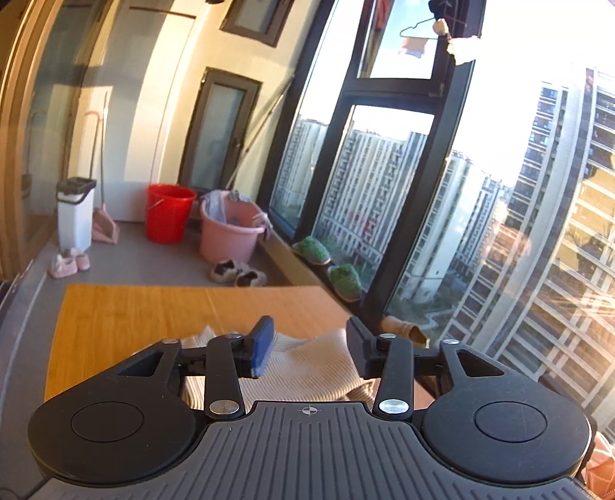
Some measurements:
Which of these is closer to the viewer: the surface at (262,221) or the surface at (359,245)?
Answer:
The surface at (359,245).
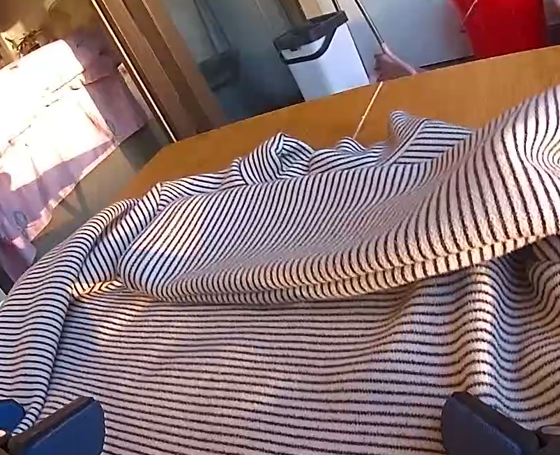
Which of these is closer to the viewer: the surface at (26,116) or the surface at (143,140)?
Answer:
The surface at (26,116).
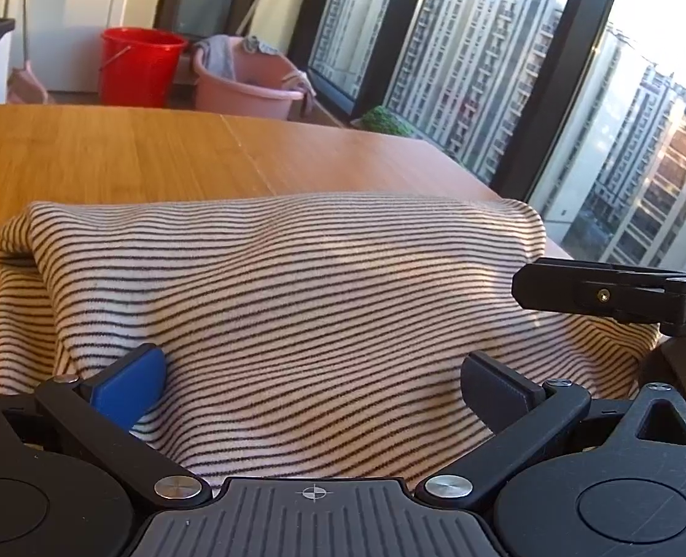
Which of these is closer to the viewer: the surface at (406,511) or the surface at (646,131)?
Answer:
The surface at (406,511).
